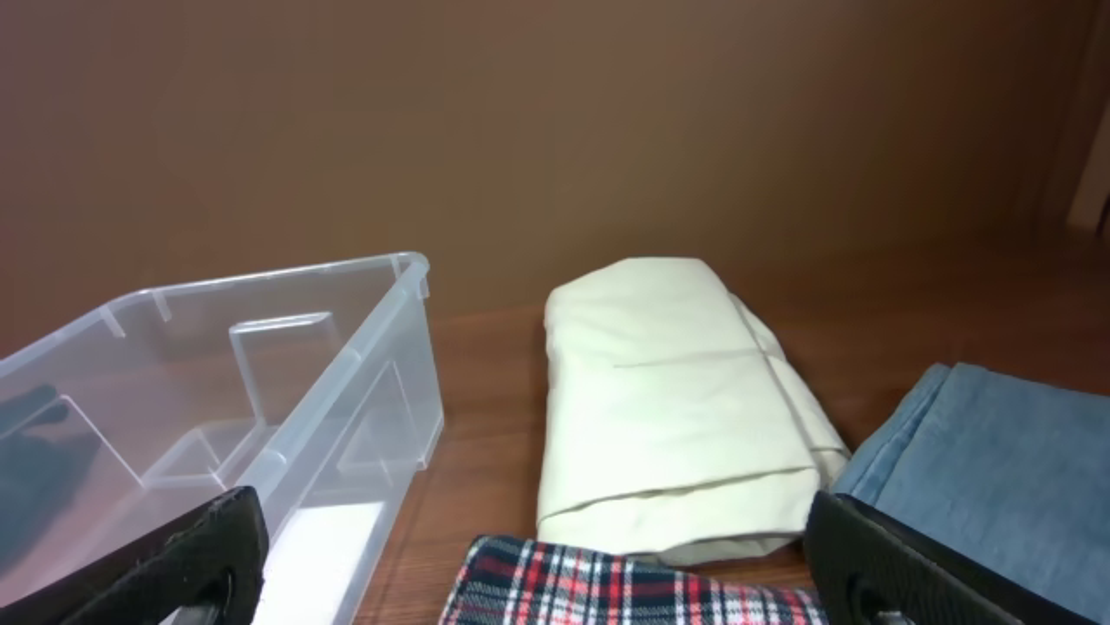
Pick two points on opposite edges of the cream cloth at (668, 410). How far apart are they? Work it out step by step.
Actual span ≈ 17.6 cm
Opposite edges: (549, 406), (824, 416)
Apparent span = √((824 − 549)² + (416 − 406)²) = 275 px
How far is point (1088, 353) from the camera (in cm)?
39.8
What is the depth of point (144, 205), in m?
0.585
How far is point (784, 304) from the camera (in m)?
0.537
